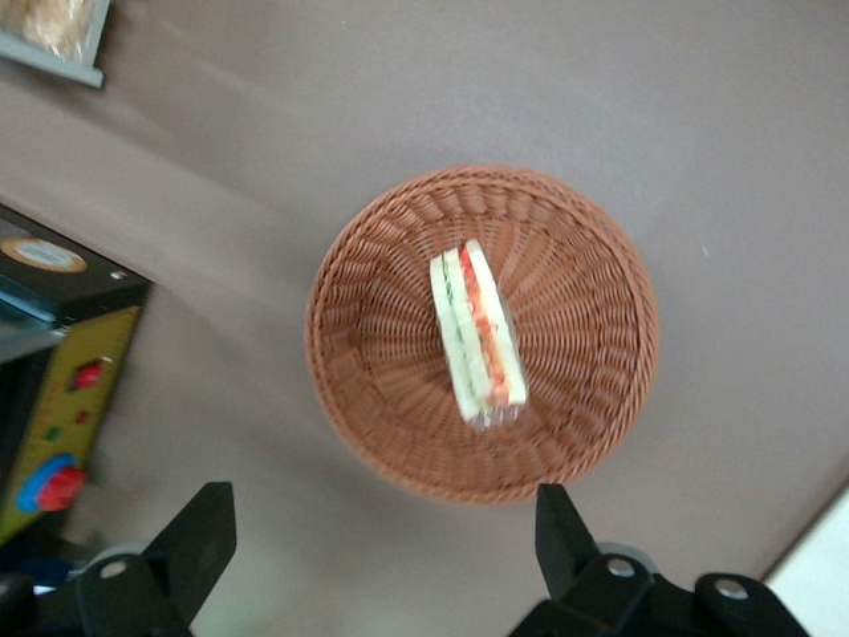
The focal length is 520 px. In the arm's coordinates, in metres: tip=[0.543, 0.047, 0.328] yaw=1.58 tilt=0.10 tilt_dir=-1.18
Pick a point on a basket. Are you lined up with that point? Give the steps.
Basket: at (590, 413)
Spot straight below the gripper: (440, 328)
Error right in the picture ≈ 0.130 m
Error up in the picture ≈ -0.085 m
Picture right, in the arm's axes = (cos(yaw), sin(yaw)) = (cos(1.58), sin(1.58)) = (-0.009, 1.000)
Picture up, in the arm's axes = (-sin(yaw), cos(yaw)) = (-1.000, -0.009)
Move = error right * picture right + error up * picture up = 0.130 * (-0.009, 1.000) + (-0.085) * (-1.000, -0.009) = (0.084, 0.131) m
Goal = tip + move = (0.543, 0.047) + (0.084, 0.131) = (0.627, 0.178) m
Length of the move = sqrt(0.084^2 + 0.131^2) = 0.156 m
Lined up (within 0.02 m)? 0.156 >= 0.02, so no
